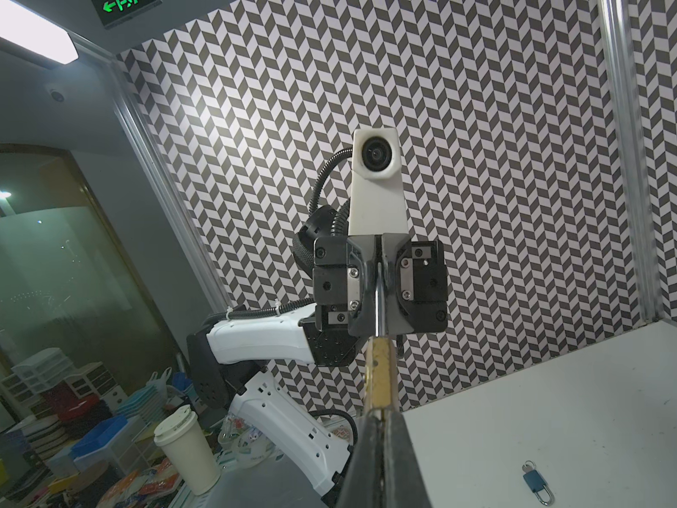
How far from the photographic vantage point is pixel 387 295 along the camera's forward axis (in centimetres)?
18.6

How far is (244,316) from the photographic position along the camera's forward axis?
1.388 ft

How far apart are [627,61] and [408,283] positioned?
2.411 ft

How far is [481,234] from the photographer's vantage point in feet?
2.086

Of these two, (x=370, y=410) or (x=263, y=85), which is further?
(x=263, y=85)

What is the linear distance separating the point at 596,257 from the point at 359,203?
0.731 m

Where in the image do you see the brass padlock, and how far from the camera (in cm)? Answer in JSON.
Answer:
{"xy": [381, 374], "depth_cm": 9.3}

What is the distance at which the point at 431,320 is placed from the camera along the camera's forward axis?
202 millimetres

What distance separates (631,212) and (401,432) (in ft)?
2.823

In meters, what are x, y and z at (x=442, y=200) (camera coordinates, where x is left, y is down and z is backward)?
(-0.244, -0.113, -0.631)

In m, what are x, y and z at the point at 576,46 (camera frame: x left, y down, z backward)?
(-0.495, -0.407, -0.548)

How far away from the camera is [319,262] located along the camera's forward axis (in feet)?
0.713

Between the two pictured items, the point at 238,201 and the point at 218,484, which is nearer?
the point at 238,201

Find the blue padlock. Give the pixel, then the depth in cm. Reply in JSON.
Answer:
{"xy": [535, 481], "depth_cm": 39.6}

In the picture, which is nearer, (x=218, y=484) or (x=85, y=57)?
(x=85, y=57)

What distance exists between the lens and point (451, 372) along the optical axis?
0.708m

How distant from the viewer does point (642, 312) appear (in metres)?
0.627

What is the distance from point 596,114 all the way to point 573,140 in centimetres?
6.9

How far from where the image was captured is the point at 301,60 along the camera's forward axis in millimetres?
618
